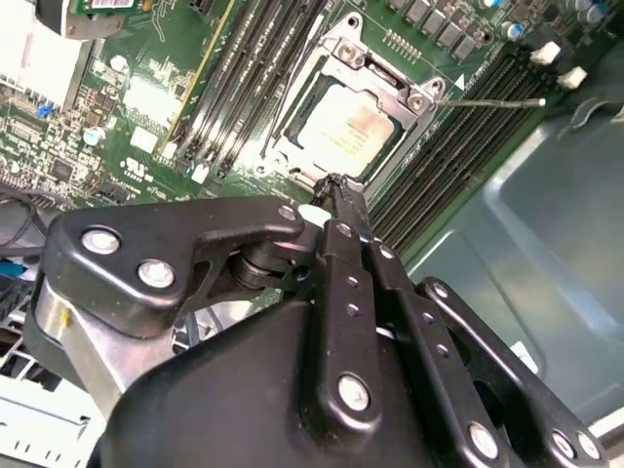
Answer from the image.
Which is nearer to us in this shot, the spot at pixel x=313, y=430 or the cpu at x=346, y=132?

the spot at pixel x=313, y=430

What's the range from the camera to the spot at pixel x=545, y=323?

16.0cm

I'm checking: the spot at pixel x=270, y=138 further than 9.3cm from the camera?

yes

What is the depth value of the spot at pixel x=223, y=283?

11.0cm

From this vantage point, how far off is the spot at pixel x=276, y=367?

7.2cm

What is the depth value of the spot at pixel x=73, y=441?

24.1cm

